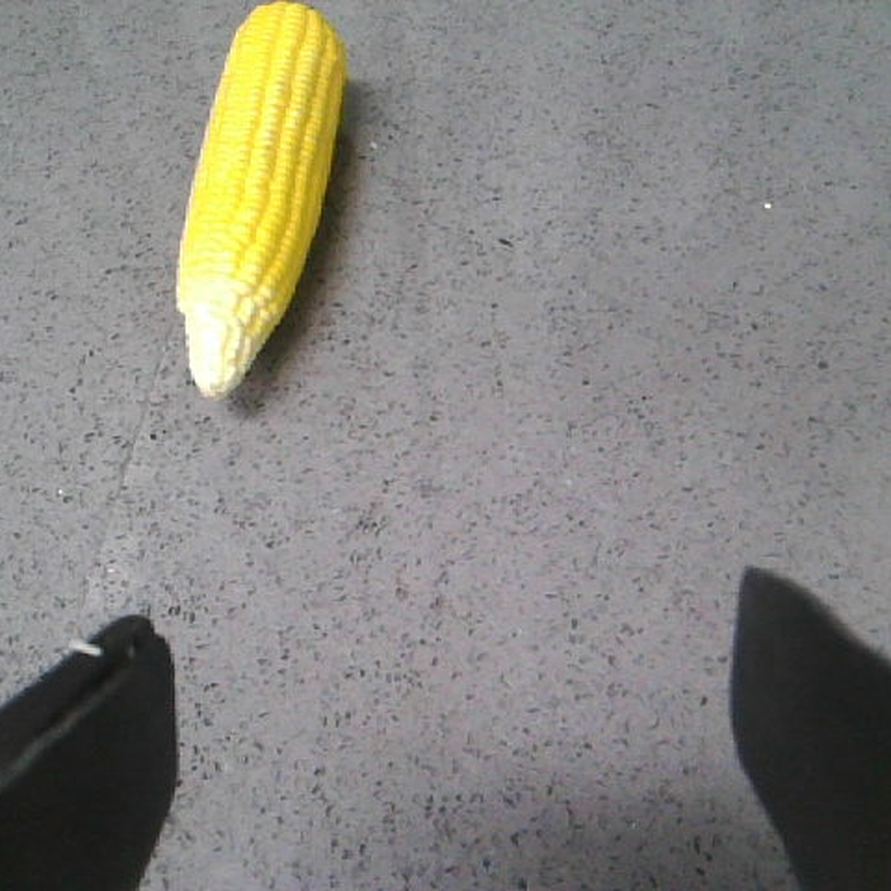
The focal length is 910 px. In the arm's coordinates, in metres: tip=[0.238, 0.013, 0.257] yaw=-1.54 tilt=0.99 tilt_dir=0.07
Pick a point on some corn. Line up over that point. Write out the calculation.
Corn: pixel (258, 184)
Spot straight below the gripper: (498, 888)
Gap right in the image ≈ -0.072 m
Gap up in the image ≈ 0.215 m
Image right, in the arm's axes = (cos(yaw), sin(yaw)) = (cos(-1.54), sin(-1.54)) = (0.031, -1.000)
Image up, in the arm's axes = (-sin(yaw), cos(yaw)) = (1.000, 0.031)
Move = gap right × image right + gap up × image up = -0.072 × (0.031, -1.000) + 0.215 × (1.000, 0.031) = (0.213, 0.079) m
New position = tip + move = (0.238, 0.013) + (0.213, 0.079) = (0.451, 0.092) m
Length of the move = √(0.213² + 0.079²) = 0.227 m
Lined up before moving (within 0.02 m)? 0.227 ≥ 0.02, so no
